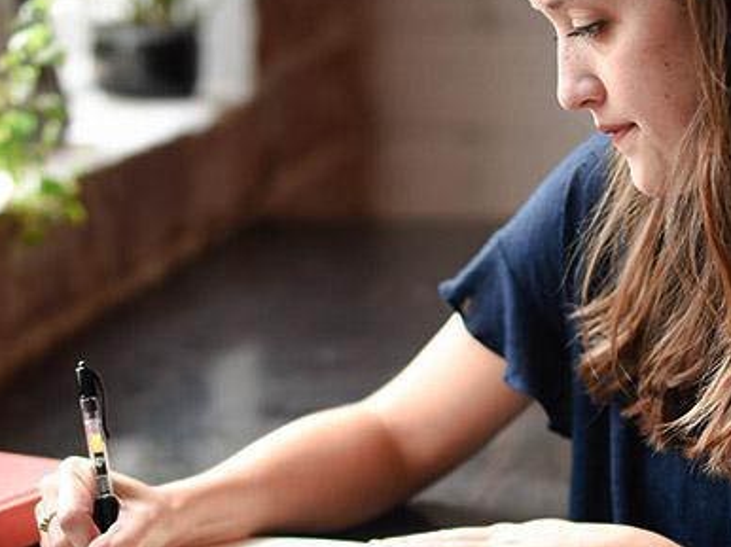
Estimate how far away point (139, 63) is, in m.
2.889
